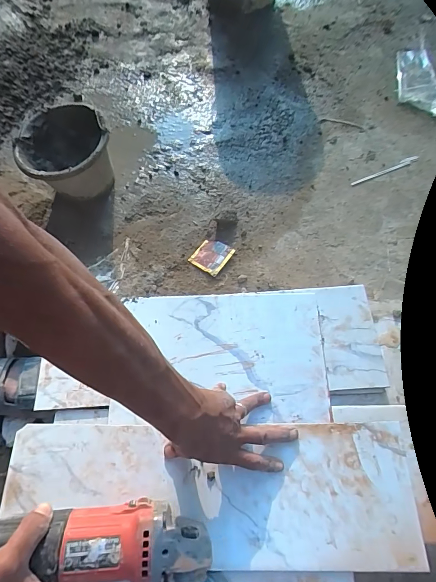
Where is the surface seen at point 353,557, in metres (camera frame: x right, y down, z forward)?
(0.152, 0.300, 0.377)

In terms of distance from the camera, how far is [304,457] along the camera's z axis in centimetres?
41.8

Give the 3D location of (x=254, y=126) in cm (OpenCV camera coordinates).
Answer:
(11.1, -50.5, 103.2)

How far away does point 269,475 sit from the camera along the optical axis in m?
0.411

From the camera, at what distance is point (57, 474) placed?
0.419 metres

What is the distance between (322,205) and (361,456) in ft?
2.128

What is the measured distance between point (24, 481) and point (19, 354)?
1.096 ft

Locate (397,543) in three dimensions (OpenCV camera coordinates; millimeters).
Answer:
(204, 287, 381)

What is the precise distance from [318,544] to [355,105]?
1.148m

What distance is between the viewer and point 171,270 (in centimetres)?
80.9

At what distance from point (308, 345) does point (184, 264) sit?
1.365 feet

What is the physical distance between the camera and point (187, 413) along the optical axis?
1.021 feet

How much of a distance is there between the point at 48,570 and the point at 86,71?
1.367m

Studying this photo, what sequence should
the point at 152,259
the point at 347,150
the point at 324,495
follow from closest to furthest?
the point at 324,495 < the point at 152,259 < the point at 347,150

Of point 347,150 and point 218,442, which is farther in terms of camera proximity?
point 347,150

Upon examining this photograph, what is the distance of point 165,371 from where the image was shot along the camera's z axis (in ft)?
0.930

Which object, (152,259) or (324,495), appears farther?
(152,259)

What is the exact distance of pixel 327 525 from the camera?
389 mm

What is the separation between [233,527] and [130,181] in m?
0.849

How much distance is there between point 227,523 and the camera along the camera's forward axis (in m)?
0.394

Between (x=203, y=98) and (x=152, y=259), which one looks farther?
(x=203, y=98)

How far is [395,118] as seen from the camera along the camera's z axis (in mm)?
1020

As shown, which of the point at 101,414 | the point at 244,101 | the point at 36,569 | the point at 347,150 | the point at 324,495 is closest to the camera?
the point at 36,569
